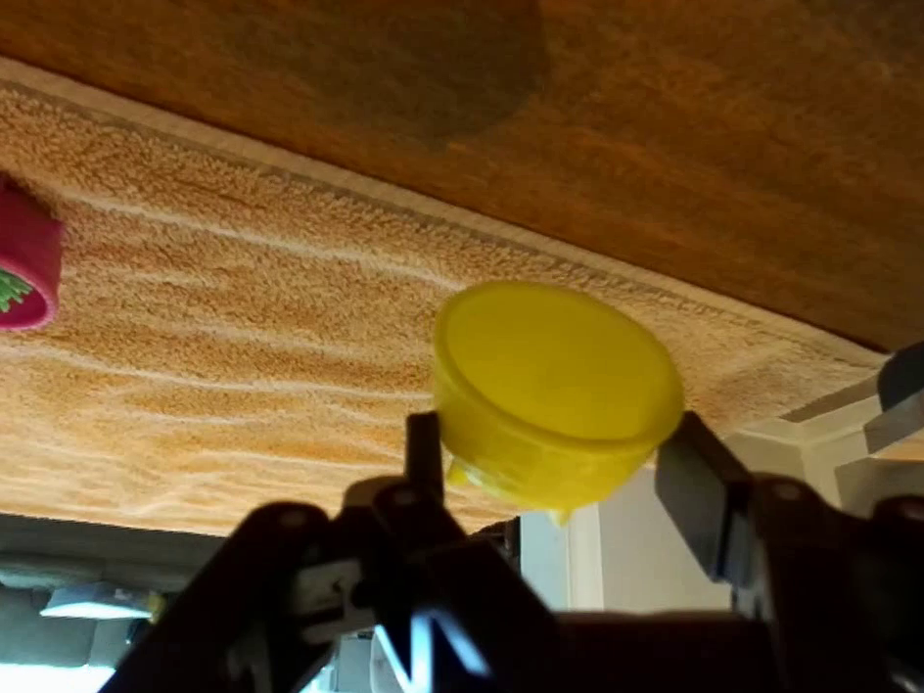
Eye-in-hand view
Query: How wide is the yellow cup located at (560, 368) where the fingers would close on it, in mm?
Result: 52
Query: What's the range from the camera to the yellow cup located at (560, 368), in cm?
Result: 15.8
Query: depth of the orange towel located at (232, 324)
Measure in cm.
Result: 31.9
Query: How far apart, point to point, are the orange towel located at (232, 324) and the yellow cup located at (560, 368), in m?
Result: 0.199
